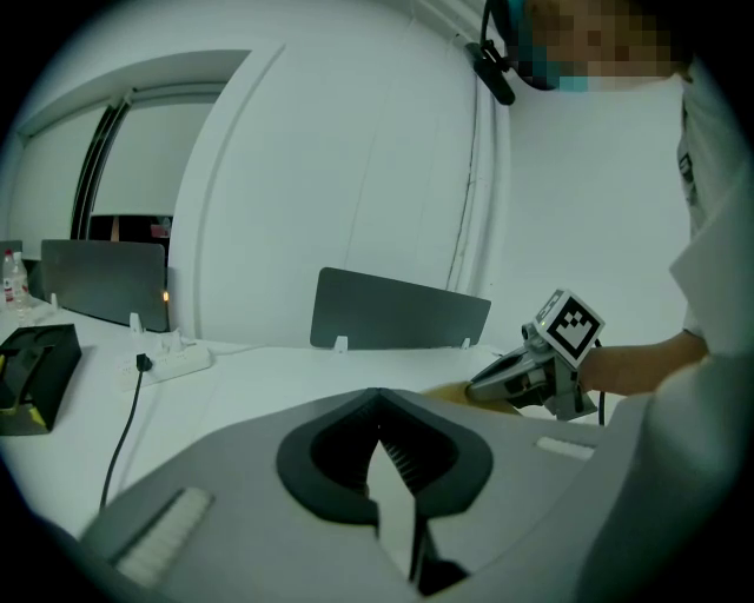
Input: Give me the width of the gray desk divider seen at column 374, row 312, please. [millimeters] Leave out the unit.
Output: 234
